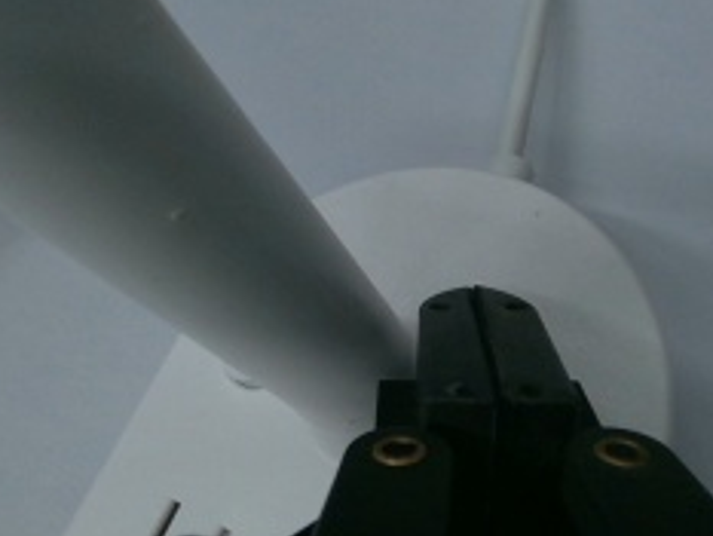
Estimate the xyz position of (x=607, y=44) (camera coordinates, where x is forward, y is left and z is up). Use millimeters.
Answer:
(172, -66, 59)

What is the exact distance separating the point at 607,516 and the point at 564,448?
0.012 metres

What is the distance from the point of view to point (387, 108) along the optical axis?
0.192m

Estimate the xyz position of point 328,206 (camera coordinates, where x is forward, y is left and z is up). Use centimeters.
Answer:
(14.3, 0.6, 1.3)

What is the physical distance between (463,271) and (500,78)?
8.0 centimetres

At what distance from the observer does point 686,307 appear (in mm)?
133

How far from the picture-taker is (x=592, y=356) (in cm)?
10.7

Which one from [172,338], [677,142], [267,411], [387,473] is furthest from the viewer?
[172,338]

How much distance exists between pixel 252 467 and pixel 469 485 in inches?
2.35

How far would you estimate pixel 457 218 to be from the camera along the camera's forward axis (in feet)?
0.427

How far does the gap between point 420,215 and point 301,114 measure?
0.276 ft

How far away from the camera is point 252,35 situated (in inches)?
9.18

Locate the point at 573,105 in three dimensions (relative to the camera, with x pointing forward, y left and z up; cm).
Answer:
(16.8, -5.6, 4.1)

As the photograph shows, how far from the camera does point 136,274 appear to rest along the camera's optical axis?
65mm

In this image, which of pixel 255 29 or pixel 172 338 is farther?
pixel 255 29

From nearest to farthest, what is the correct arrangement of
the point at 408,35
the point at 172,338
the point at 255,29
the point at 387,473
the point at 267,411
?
the point at 387,473, the point at 267,411, the point at 172,338, the point at 408,35, the point at 255,29

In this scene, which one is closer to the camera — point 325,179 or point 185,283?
point 185,283

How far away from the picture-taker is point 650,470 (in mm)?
62

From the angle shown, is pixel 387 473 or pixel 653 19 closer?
pixel 387 473

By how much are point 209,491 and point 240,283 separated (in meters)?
0.066

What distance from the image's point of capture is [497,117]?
0.175 meters

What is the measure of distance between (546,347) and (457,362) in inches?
0.46

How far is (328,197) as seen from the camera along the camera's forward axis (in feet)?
0.473
